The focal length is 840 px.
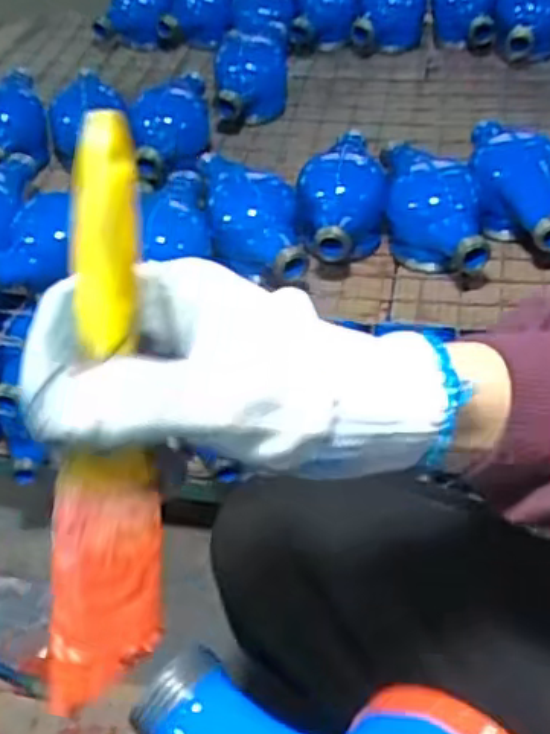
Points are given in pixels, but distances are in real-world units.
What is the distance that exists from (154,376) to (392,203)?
1.818 feet

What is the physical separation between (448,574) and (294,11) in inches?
35.39

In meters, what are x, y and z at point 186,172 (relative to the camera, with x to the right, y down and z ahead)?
(-0.087, -0.192, 0.826)

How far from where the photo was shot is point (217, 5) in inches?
43.84

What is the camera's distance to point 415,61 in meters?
1.115

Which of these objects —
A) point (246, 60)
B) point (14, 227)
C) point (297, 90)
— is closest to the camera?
point (14, 227)

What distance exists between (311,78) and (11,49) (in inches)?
16.38

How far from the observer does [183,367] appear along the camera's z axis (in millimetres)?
262

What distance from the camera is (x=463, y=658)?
0.429 meters

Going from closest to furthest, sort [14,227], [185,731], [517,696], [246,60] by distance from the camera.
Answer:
[185,731]
[517,696]
[14,227]
[246,60]

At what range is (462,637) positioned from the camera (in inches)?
16.86

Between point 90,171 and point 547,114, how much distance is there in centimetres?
87.4

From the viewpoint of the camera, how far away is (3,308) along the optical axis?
2.544 feet

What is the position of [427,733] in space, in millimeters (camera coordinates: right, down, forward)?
(44, 105, 247)

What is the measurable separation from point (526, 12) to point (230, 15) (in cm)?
38.6

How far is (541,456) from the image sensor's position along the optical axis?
318 mm

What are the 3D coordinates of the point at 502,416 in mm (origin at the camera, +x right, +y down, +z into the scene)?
(82, 18, 306)

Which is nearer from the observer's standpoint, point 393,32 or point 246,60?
point 246,60

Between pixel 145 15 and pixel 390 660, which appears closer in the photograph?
pixel 390 660

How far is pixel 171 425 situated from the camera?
0.246 metres

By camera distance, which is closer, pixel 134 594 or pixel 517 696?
pixel 134 594

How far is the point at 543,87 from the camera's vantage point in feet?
3.409

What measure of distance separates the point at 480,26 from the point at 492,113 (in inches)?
5.65
